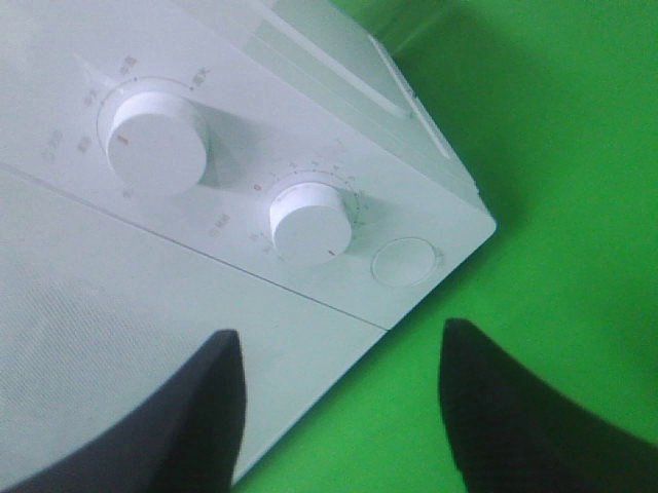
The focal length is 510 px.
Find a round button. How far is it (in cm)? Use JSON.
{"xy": [405, 261], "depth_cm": 26.5}
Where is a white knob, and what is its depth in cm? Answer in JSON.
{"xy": [156, 149], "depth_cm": 19.6}
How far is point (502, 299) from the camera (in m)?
0.270
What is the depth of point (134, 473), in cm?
6.4
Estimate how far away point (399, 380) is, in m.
0.302
